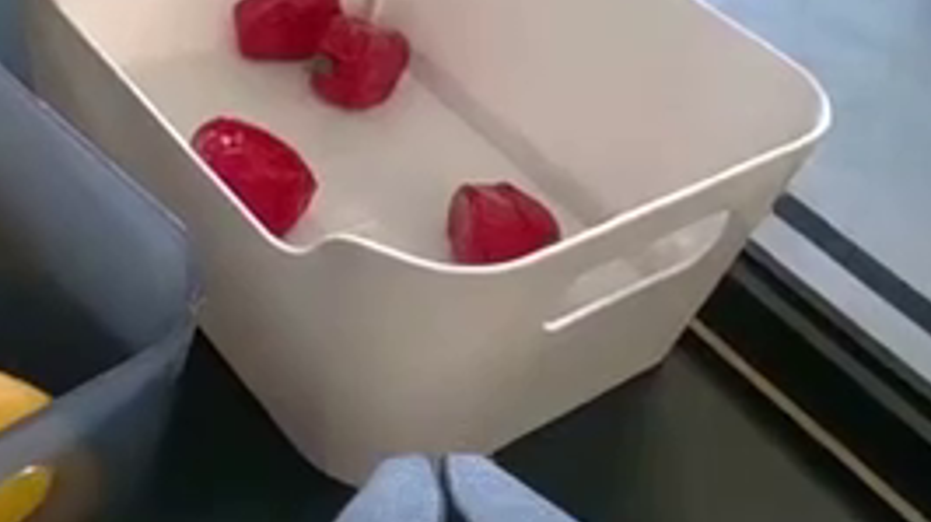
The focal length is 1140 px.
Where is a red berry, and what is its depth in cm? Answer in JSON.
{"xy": [243, 152], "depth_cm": 30.3}
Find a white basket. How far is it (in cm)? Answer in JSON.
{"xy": [593, 92], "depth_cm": 33.3}
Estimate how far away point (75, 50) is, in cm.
29.1
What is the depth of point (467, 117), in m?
0.372
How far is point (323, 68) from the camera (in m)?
0.367
